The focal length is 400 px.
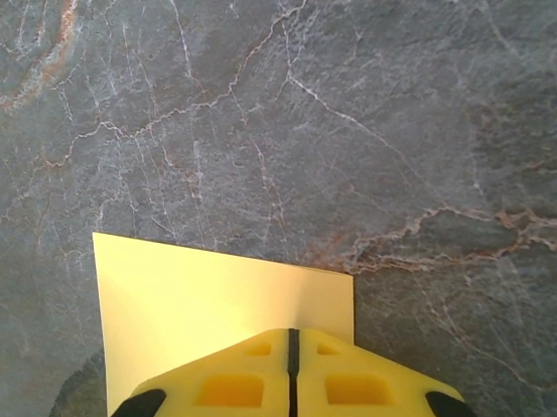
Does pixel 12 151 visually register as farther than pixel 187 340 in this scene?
Yes

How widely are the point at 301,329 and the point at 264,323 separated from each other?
0.015m

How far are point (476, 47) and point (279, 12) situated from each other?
4.2 cm

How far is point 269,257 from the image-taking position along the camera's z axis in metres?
0.096

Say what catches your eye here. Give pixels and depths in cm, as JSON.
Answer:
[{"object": "paper", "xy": [200, 302], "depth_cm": 11.2}]

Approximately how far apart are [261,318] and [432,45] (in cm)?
7.3

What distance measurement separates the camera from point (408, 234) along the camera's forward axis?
76mm

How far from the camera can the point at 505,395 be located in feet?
0.234

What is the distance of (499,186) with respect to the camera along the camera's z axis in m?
0.066

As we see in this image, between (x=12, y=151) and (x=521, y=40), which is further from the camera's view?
(x=12, y=151)

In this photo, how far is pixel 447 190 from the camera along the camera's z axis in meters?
0.071

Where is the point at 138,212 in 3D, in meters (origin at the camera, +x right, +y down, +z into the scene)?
(-0.042, 0.001, 0.121)

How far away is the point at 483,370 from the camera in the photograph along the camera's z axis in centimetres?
7.3

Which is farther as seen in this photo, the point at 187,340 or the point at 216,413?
the point at 187,340

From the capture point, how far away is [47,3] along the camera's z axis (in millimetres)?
130

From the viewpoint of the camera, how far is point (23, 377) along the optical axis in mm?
184

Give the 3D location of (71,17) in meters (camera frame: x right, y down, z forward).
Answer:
(-0.065, -0.060, 0.124)

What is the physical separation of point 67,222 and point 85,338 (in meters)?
0.044
